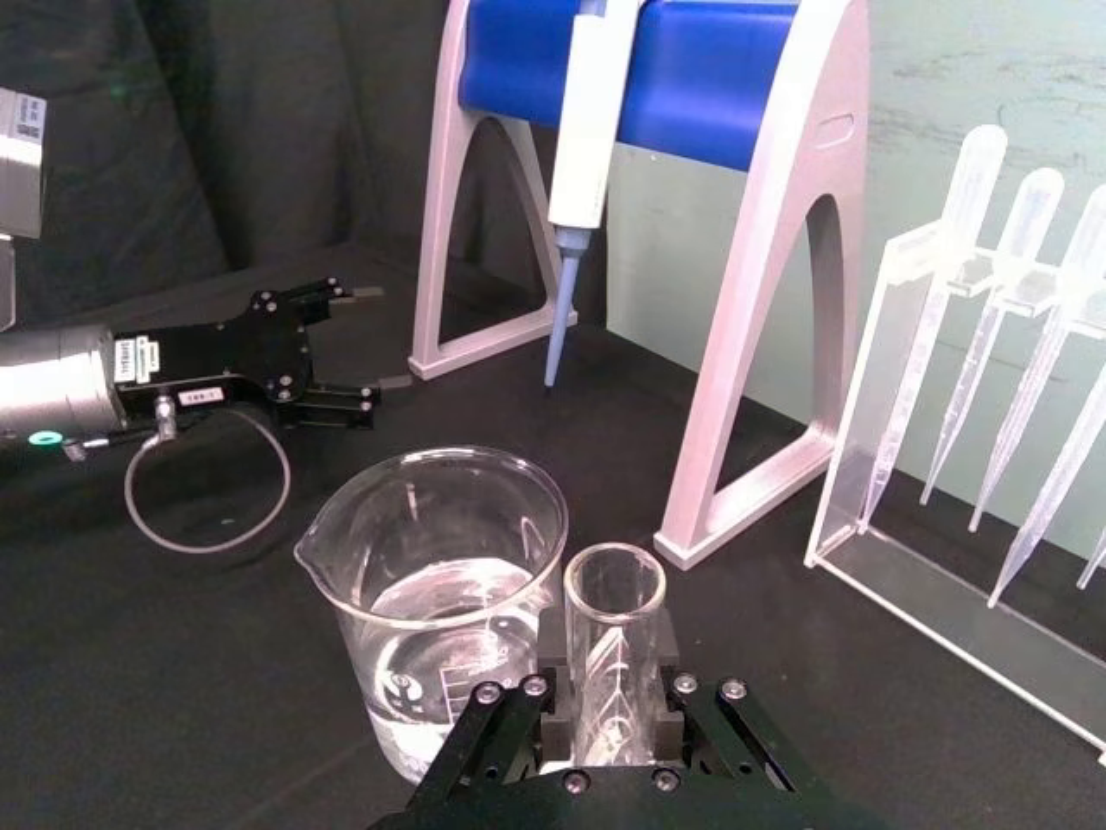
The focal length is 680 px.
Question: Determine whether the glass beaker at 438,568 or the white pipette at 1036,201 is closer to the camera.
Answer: I'd say the white pipette.

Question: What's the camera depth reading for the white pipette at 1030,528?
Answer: Close to 11.5 inches.

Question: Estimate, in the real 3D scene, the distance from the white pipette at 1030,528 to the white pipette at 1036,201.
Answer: About 5.5 inches apart.

